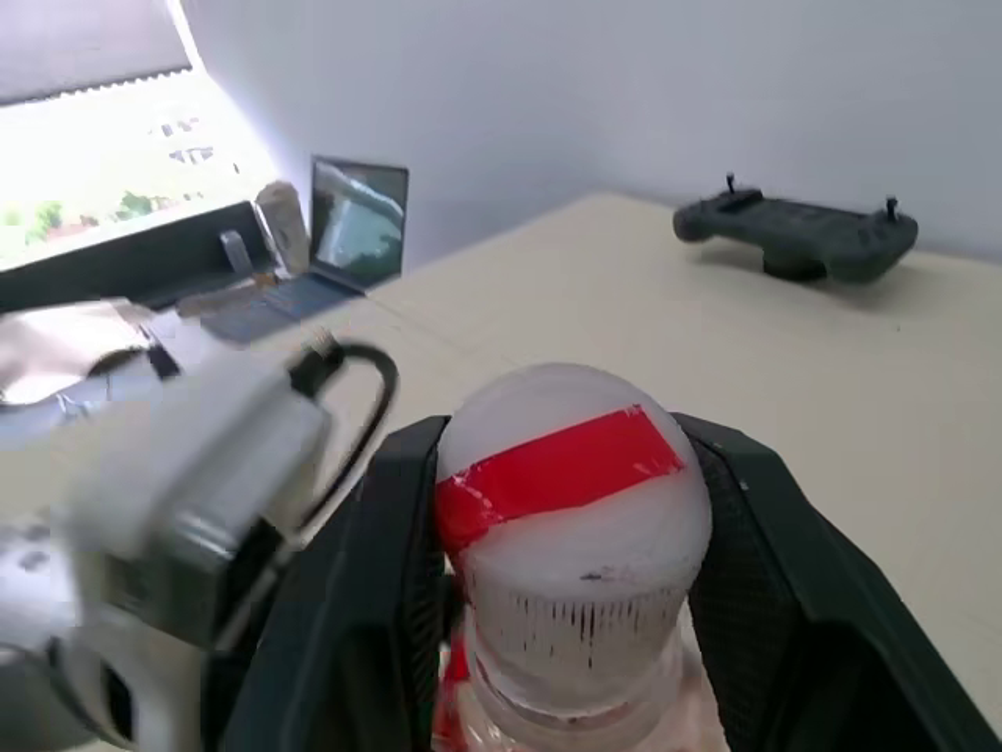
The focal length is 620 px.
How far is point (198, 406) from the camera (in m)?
0.115
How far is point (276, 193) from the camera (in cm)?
123.4
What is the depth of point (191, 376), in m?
0.120
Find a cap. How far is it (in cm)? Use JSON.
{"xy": [572, 484], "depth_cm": 7.2}
